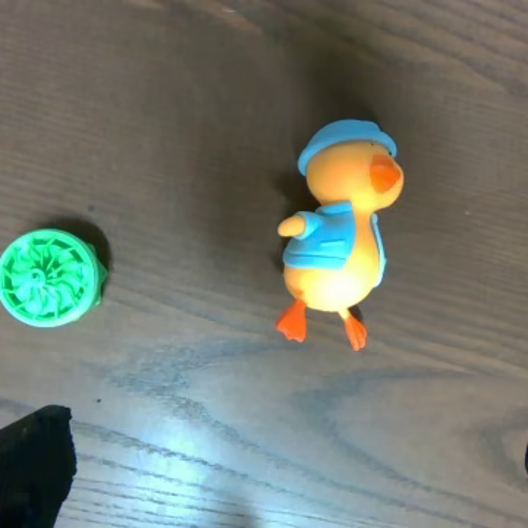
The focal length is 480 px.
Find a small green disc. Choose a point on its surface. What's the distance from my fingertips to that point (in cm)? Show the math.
Where the fingertips would meet: pixel (288, 433), depth ≈ 9.5 cm
Small green disc: pixel (50, 270), depth ≈ 25.0 cm
Ahead = object depth - fingertip depth = 25.0 - 9.5 = 15.5 cm
Right of the fingertips ≈ -12.7 cm
Down from the fingertips ≈ -3.1 cm
Distance = √(ahead² + right² + down²) = √(15.5² + (-12.7)² + (-3.1)²) = 20.3 cm
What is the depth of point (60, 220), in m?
0.276
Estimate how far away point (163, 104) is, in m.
0.285
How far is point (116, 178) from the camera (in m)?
0.280
